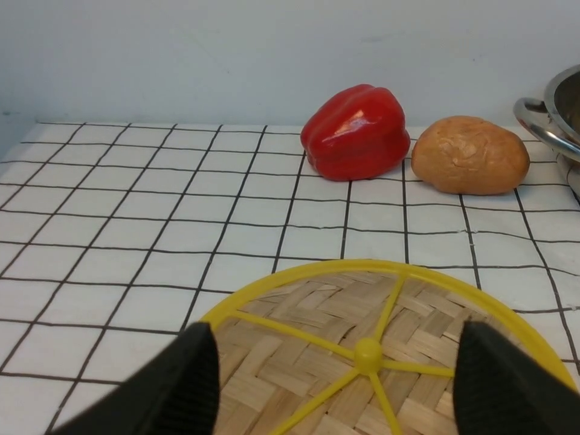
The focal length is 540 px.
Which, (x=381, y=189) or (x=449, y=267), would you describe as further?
(x=381, y=189)

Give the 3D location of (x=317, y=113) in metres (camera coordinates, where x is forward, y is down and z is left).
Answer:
(0.484, -0.092, -0.024)

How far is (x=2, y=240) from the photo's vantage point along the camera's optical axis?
432mm

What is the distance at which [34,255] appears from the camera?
41.4cm

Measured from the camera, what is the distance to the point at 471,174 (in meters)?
0.427

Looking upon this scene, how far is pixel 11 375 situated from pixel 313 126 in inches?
11.36

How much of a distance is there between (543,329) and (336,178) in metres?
0.215

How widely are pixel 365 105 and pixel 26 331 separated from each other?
11.65 inches

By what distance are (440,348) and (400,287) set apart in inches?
2.11

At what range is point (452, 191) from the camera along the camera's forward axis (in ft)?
1.476

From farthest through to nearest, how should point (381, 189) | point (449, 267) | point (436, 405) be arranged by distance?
point (381, 189), point (449, 267), point (436, 405)

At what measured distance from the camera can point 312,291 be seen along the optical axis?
13.91 inches

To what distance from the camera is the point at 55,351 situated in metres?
0.336

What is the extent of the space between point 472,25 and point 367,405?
1.260ft

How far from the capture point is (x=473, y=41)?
51.7 centimetres

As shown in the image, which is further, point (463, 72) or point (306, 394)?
point (463, 72)

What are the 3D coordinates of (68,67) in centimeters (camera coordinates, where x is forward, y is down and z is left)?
(57.2, -15.1, 22.2)

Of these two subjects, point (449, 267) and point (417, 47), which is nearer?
point (449, 267)

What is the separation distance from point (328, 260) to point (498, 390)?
0.300 meters

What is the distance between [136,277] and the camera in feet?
1.274

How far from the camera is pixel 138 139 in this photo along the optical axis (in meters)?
0.563

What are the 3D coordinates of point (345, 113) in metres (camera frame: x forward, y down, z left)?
(0.456, -0.088, -0.046)

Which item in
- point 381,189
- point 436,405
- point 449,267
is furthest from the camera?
point 381,189
